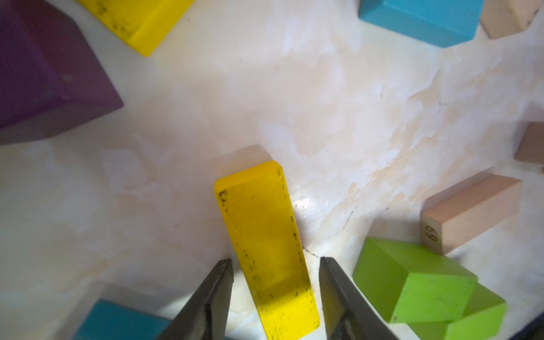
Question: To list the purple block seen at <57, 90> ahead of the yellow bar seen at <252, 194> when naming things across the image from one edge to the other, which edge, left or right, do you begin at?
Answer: left

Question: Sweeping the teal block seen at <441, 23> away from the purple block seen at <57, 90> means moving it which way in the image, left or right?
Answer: right

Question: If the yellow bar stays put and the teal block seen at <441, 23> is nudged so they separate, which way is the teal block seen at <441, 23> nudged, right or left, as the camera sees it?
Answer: right

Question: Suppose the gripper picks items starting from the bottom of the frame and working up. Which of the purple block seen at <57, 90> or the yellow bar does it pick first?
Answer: the yellow bar

